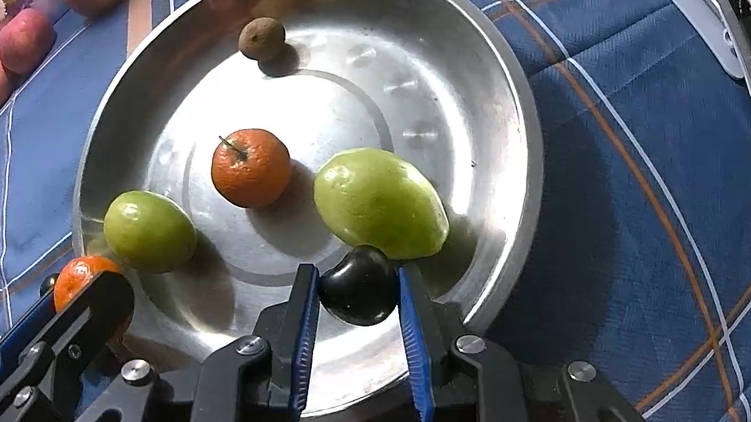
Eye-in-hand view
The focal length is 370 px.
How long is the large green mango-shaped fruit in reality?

54 mm

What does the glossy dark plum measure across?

26 mm

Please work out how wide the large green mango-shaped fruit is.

37 mm

